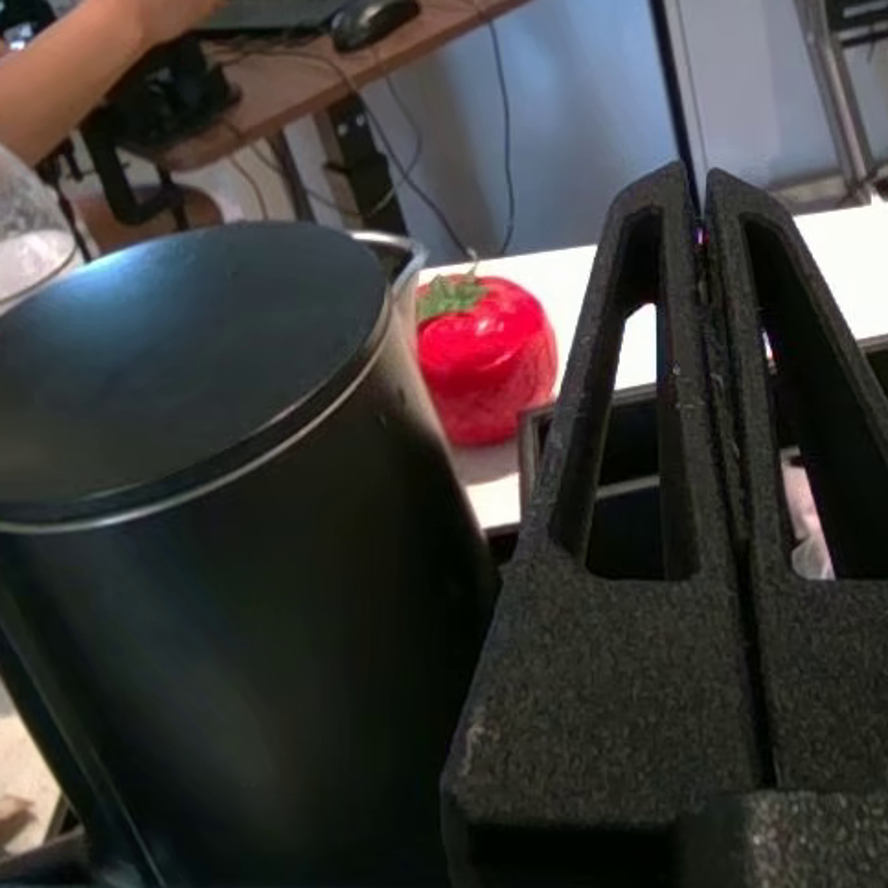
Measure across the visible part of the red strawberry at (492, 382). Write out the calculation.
True size ≈ 7.6 cm
Edge pixels: (477, 276), (501, 442)
Apparent size = √((501 − 477)² + (442 − 276)²) = 168 px
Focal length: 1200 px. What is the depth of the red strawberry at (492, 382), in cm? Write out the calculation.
Distance = focal length × true size ÷ apparent size = 1200 × 7.6 ÷ 168 = 54.3 cm
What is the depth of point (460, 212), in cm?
202.7
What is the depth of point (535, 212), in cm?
202.2
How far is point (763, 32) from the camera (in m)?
1.832
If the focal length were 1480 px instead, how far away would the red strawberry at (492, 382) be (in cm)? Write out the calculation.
Distance = focal length × true size ÷ apparent size = 1480 × 7.6 ÷ 168 = 67.0 cm
